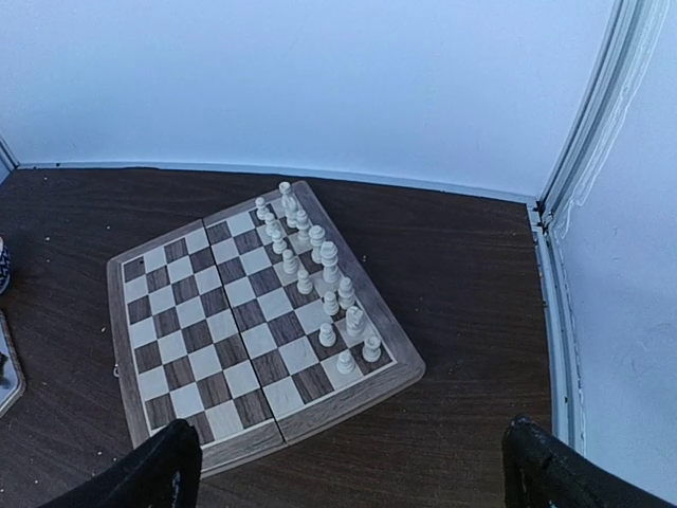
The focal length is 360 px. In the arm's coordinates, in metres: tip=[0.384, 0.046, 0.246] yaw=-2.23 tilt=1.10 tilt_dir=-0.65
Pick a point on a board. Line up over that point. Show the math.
Board: pixel (219, 349)
Where the gripper would land: (354, 482)
Offset right in the picture: about -0.129 m
Offset up in the picture: about 0.119 m
Picture right, in the arm's axes = (cos(yaw), sin(yaw)) = (cos(-2.23), sin(-2.23)) = (-0.612, -0.790)
Picture up, in the arm's axes = (-sin(yaw), cos(yaw)) = (0.790, -0.612)
Move = offset right * picture right + offset up * picture up = -0.129 * (-0.612, -0.790) + 0.119 * (0.790, -0.612) = (0.173, 0.029) m
Goal = tip + move = (0.384, 0.046) + (0.173, 0.029) = (0.557, 0.075) m
Distance to move = sqrt(0.173^2 + 0.029^2) = 0.175 m
Lined up before the move (within 0.02 m)? 0.175 >= 0.02, so no
